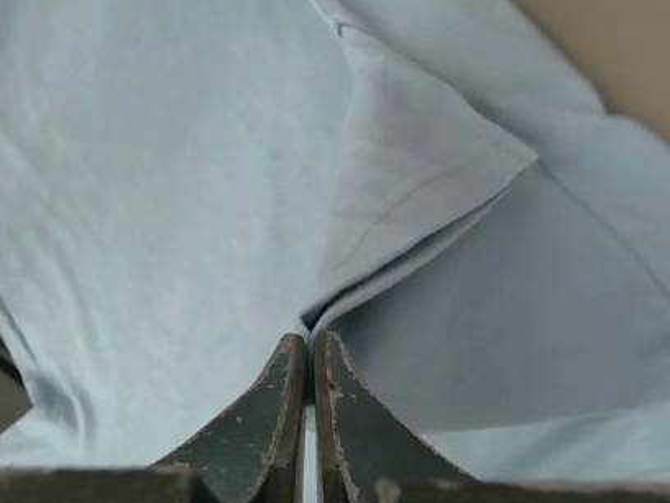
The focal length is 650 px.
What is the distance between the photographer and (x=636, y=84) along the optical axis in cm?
31.1

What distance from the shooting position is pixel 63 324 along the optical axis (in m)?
0.45

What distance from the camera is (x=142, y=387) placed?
1.393 ft

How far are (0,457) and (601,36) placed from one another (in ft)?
1.58

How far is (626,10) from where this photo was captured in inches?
12.35

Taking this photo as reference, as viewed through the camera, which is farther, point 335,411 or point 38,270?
point 38,270

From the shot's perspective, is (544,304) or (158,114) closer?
(544,304)

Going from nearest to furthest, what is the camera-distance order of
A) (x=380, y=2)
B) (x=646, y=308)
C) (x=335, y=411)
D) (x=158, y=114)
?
(x=335, y=411) < (x=646, y=308) < (x=380, y=2) < (x=158, y=114)

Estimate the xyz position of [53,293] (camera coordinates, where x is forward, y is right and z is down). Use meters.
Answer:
(0.457, -0.202, 0.030)

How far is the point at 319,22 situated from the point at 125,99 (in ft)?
0.49

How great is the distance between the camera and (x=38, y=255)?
18.26 inches

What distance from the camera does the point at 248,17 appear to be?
39.7 centimetres

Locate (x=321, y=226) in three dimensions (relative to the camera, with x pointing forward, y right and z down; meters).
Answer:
(0.375, -0.008, -0.015)

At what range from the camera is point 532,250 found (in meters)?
0.32

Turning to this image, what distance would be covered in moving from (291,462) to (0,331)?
471 mm

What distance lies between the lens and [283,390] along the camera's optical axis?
4.06 inches

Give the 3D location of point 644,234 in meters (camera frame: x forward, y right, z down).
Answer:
(0.309, 0.149, -0.008)

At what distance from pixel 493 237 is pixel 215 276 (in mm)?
175

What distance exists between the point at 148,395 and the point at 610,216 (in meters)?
0.30

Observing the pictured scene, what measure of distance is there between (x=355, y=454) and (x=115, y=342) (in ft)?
1.27

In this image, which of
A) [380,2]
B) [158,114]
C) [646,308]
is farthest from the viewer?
[158,114]

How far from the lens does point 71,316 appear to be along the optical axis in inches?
17.72

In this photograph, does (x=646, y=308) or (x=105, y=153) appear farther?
(x=105, y=153)
